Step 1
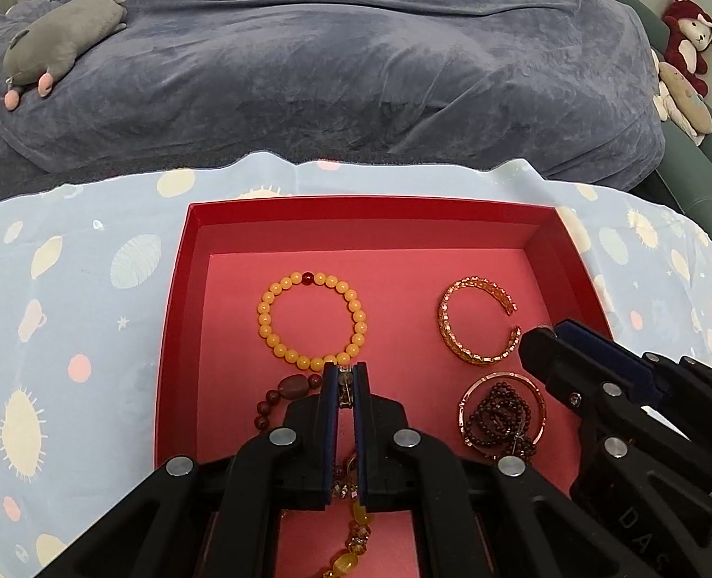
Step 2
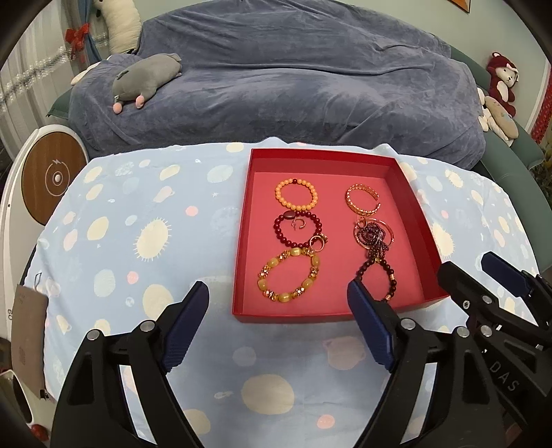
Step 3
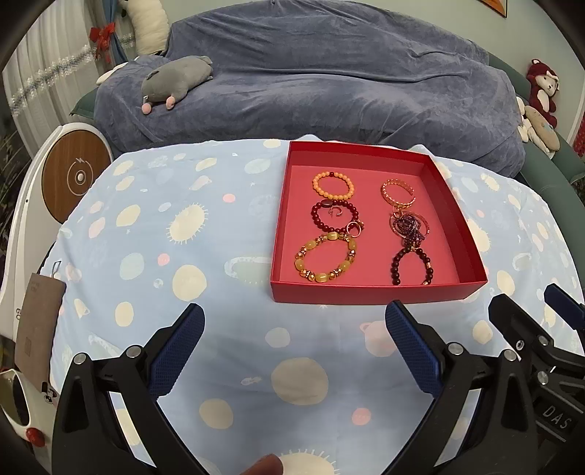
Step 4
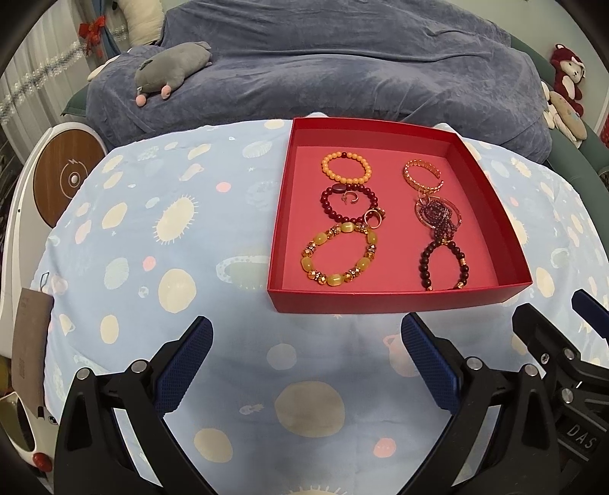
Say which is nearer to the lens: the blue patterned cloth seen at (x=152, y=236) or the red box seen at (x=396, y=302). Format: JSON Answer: {"estimate": "red box"}
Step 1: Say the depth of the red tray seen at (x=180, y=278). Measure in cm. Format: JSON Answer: {"estimate_cm": 15.1}
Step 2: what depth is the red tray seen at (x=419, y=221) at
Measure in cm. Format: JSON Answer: {"estimate_cm": 24.5}
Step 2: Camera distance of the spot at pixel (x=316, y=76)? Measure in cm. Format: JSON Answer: {"estimate_cm": 78.6}
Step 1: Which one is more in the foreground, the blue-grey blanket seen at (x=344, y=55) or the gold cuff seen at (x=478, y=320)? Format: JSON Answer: {"estimate": "gold cuff"}
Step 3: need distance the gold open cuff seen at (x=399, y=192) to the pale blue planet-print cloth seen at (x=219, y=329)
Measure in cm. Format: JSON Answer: {"estimate_cm": 31.8}
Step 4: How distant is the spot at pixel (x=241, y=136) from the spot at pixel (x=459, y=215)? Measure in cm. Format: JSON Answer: {"estimate_cm": 33.5}
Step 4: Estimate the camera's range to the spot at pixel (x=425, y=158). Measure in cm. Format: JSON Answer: {"estimate_cm": 29.6}
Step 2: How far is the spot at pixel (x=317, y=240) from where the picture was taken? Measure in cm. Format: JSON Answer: {"estimate_cm": 27.0}
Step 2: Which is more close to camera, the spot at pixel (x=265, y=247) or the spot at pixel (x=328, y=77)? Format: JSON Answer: {"estimate": "spot at pixel (x=265, y=247)"}
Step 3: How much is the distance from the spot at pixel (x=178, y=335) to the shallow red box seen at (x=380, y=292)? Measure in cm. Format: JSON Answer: {"estimate_cm": 17.2}
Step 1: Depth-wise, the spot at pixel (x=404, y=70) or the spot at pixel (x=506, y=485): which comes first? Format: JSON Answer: {"estimate": "spot at pixel (x=506, y=485)"}
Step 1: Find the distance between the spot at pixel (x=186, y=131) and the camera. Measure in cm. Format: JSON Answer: {"estimate_cm": 57.5}
